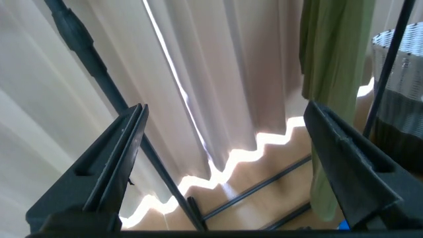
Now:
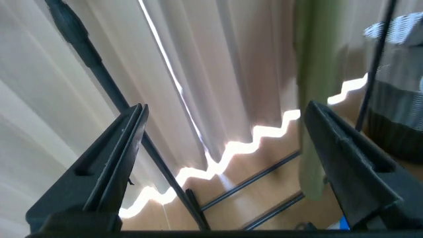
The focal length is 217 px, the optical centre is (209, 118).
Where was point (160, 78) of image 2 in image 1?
[164, 83]
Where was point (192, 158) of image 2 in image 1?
[194, 166]
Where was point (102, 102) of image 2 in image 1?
[103, 108]
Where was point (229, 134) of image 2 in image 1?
[232, 141]
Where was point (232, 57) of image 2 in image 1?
[238, 63]
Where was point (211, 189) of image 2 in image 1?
[214, 198]
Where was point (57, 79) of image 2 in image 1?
[56, 83]
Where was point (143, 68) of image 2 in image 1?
[147, 73]
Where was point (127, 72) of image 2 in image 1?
[130, 77]
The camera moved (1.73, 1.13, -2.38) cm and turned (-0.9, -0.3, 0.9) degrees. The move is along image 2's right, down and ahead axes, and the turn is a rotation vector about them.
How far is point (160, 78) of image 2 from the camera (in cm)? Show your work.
Same point in image 1: (164, 83)
Lens distortion: small
Corrected for the turn = (164, 83) rotated by (0.9, 0.3, -0.9) degrees = (164, 80)
Disparity in x = 164 - 160 = 4 px, too small to triangulate
Depth by eye ≈ 59.7 cm
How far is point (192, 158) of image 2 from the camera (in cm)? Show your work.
Same point in image 1: (194, 166)
Lens distortion: small
Corrected for the turn = (194, 166) rotated by (0.9, 0.3, -0.9) degrees = (196, 163)
Disparity in y = 163 - 158 = 5 px, too small to triangulate
Depth by eye ≈ 82.1 cm
